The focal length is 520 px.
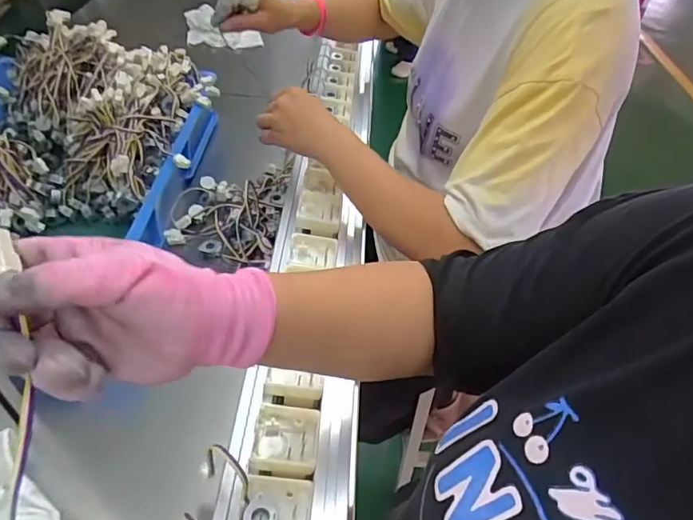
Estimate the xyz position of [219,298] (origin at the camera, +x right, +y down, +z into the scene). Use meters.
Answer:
(-0.069, 0.021, 0.283)

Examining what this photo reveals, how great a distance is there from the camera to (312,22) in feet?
2.696

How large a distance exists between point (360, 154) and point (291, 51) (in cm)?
85.9

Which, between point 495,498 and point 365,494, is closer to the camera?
point 495,498

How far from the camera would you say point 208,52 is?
1330 millimetres

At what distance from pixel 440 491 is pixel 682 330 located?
0.459 ft

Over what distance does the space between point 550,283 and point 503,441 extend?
0.088 meters

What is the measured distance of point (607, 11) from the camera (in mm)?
473

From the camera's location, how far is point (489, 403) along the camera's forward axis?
282 millimetres

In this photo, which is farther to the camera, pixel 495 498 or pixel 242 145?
pixel 242 145

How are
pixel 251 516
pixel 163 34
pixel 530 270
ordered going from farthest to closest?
pixel 163 34 > pixel 251 516 > pixel 530 270

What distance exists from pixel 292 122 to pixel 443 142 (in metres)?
0.195

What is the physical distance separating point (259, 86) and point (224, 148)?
0.278m

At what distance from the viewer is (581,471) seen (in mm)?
214

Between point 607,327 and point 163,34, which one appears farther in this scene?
point 163,34

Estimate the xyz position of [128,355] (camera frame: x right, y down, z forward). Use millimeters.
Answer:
(-113, 50, 271)

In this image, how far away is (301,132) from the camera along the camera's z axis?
641mm

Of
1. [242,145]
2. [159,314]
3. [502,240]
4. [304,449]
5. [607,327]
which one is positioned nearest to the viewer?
[607,327]

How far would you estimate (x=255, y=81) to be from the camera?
1.400 metres

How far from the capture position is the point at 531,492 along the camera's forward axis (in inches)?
8.89

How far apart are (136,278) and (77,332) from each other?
4.5 cm

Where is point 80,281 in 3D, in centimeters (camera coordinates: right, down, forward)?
(-12.2, 1.0, 24.2)

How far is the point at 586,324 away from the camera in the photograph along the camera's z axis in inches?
9.50
